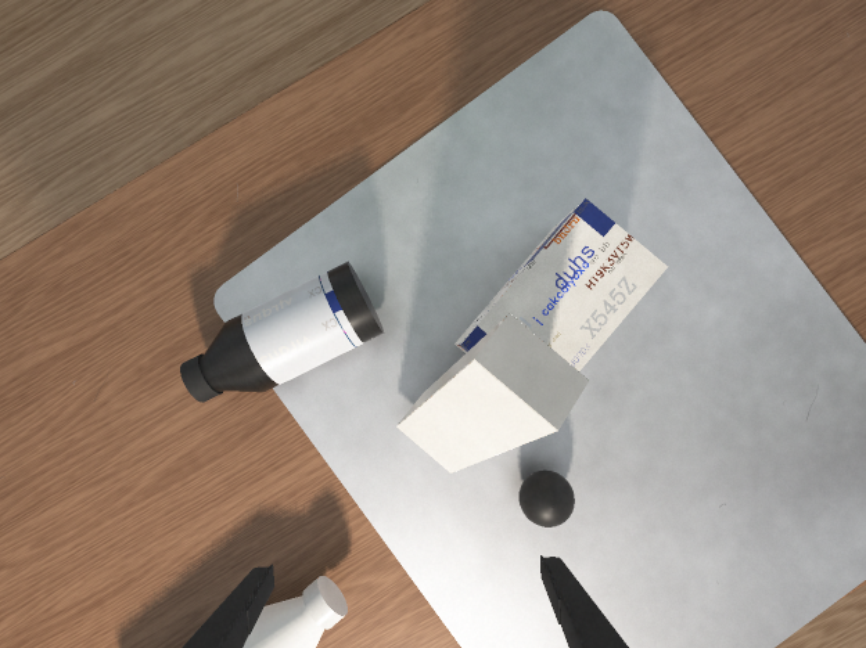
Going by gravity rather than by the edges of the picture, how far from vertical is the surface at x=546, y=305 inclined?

90 deg

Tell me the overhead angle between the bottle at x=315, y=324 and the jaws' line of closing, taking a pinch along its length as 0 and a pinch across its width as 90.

24 deg

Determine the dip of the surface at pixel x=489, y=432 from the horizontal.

63 deg

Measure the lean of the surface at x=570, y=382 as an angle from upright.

63 deg

